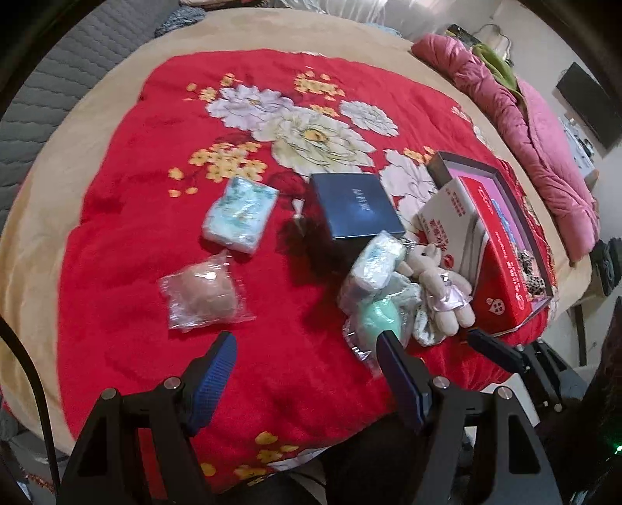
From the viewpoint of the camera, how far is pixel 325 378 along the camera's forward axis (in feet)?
0.659

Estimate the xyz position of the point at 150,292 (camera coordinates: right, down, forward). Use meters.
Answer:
(-0.146, 0.020, 0.185)

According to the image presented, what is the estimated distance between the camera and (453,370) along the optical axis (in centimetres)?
22.6

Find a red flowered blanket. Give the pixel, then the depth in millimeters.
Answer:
(128, 248), 191 millimeters

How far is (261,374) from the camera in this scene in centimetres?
18.9

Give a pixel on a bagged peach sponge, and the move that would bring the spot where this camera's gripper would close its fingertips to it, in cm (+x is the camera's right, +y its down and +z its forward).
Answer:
(202, 297), offset (-8.2, -1.5, 4.1)

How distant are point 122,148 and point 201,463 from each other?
1.255ft

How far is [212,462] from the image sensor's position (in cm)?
15.2

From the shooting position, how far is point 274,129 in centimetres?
29.9

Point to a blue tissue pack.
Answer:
(241, 211)

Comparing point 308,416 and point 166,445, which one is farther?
point 308,416

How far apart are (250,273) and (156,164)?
0.190 m

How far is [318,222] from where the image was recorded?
0.666 ft

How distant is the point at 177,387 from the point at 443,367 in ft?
0.855

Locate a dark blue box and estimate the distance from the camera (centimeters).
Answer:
[356,205], 20.0 centimeters

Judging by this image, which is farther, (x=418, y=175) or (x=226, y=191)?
(x=418, y=175)

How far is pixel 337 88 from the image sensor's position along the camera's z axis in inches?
14.75

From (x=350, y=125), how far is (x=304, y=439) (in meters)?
0.431

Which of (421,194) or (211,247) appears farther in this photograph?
(421,194)

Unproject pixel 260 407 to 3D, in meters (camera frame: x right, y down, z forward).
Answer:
(-0.042, 0.117, 0.177)

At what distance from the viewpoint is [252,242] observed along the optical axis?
20.8 cm

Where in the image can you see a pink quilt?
[544,128]
